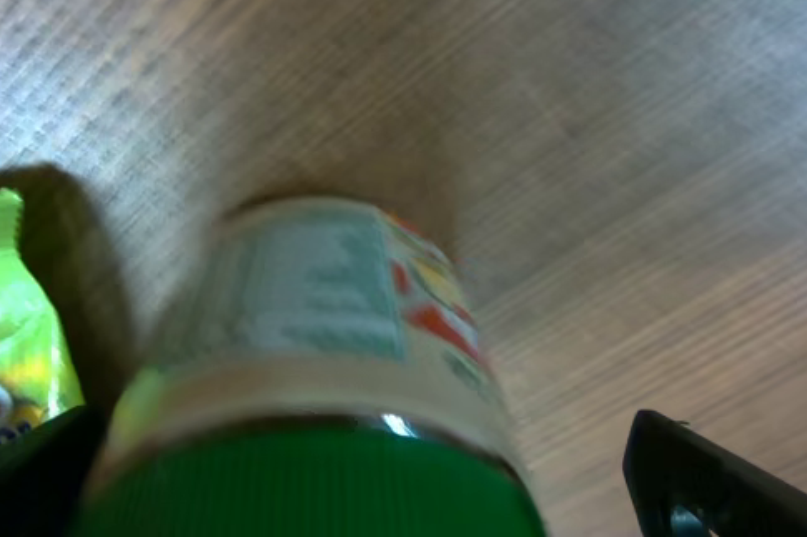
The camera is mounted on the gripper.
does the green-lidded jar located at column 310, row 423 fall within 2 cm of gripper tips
No
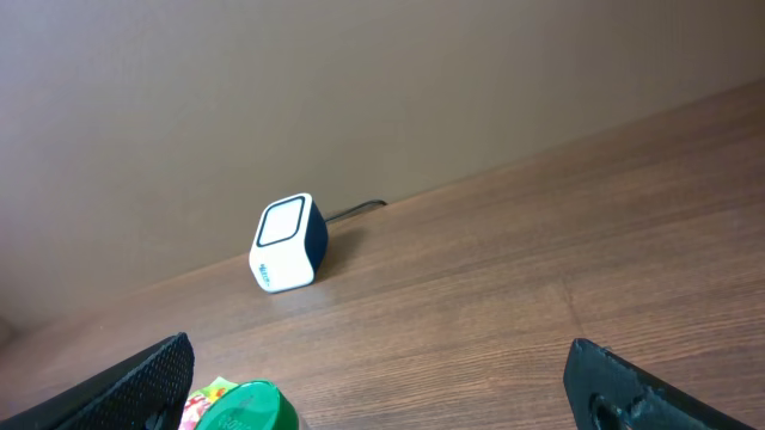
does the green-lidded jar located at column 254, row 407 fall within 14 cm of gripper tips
No
